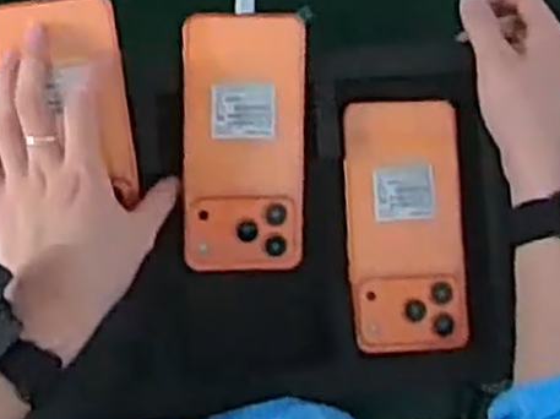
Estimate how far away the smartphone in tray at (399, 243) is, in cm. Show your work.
Endpoints: (395, 100), (411, 352)
Real size ~ 16.6 cm
Size in the image = sqrt((411 - 395)**2 + (352 - 100)**2) = 253 px
Focal length ~ 940 px
Depth = focal length * real size / size in the image = 940 * 16.6 / 253 = 61.7 cm
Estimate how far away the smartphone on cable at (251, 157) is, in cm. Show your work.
Endpoints: (243, 13), (243, 272)
Real size ~ 16.7 cm
Size in the image = 272 - 13 = 259 px
Depth = focal length * real size / size in the image = 940 * 16.7 / 259 = 60.6 cm
